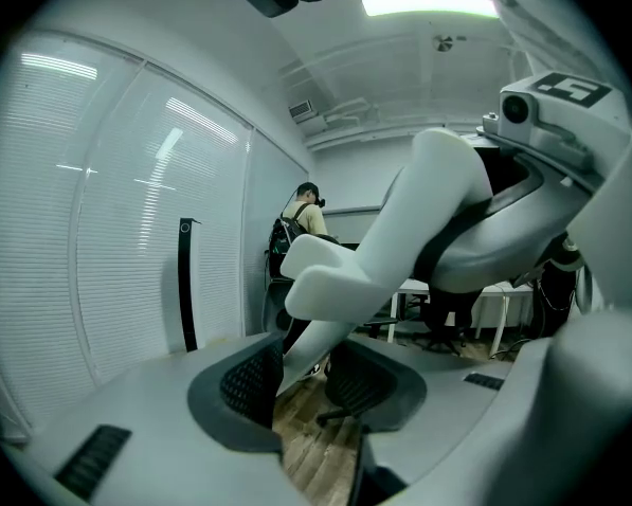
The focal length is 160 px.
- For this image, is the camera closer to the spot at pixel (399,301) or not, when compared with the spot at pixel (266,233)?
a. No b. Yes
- a.
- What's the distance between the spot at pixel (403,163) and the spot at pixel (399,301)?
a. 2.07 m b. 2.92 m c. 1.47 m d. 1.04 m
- a.
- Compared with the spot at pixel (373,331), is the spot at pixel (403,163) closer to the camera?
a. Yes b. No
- b.
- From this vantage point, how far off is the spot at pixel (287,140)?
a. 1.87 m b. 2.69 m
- a.
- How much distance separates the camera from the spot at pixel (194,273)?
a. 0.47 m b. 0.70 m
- b.
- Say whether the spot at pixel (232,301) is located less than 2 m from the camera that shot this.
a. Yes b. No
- a.
